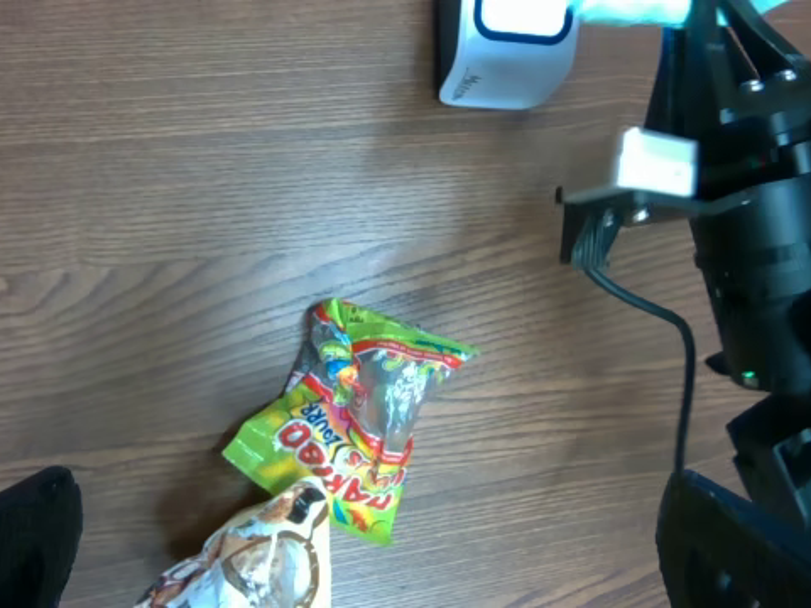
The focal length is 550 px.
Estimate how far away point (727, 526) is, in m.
0.08
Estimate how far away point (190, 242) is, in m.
0.39
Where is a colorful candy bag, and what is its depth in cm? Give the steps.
Pixel: (332, 431)
Opposite edges: (316, 476), (387, 319)
Apparent size = √((387 - 316)² + (476 - 319)²) = 172 px
Physical size ≈ 11.7 cm
Depth = focal length · physical size / apparent size = 550 · 11.7 / 172 = 37.4 cm
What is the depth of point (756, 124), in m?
0.23
